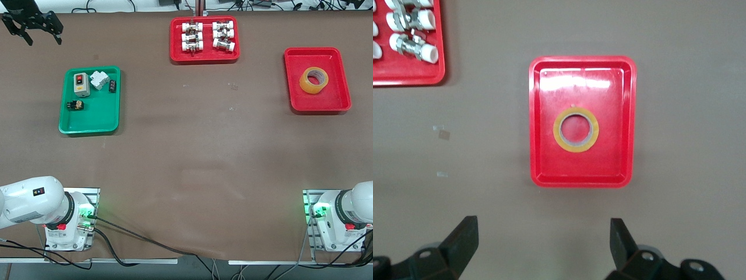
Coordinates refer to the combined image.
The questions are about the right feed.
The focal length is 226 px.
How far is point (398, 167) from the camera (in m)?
0.629
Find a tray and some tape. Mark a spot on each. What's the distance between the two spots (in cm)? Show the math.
Tray: at (542, 116), depth ≈ 59.4 cm
Tape: at (575, 129), depth ≈ 59.7 cm
Offset in the image plane ≈ 9.3 cm
Depth offset = 59.7 - 59.4 = 0.3 cm
Total distance = √(offset in the image plane² + depth offset²) = √(9.3² + 0.3²) = 9.3 cm
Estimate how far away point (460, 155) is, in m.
0.619
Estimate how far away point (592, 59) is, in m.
0.546
